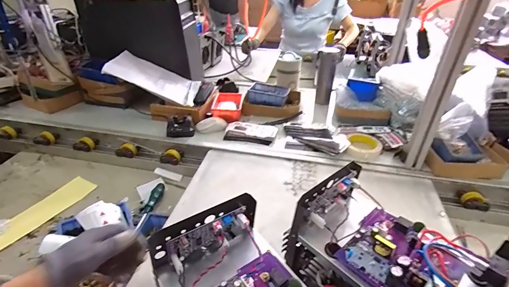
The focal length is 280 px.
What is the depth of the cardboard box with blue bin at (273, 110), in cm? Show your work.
Edges: (242, 104), (300, 104)
True size ≈ 21.3 cm
Size in the image = 300 - 242 = 58 px
Distance from the camera = focal length * true size / size in the image = 280 * 21.3 / 58 = 102.8 cm
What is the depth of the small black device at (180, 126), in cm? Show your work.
Edges: (166, 128), (194, 128)
True size ≈ 9.0 cm
Size in the image = 194 - 166 = 28 px
Distance from the camera = focal length * true size / size in the image = 280 * 9.0 / 28 = 90.0 cm
